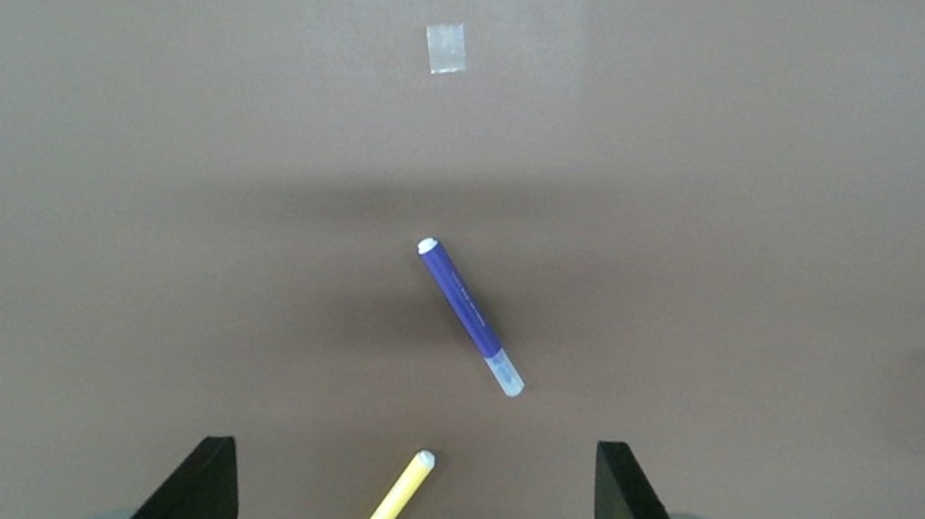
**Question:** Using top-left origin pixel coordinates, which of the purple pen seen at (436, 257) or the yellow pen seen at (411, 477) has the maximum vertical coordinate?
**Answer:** the yellow pen

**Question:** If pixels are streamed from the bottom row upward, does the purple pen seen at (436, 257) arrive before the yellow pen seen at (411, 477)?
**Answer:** no

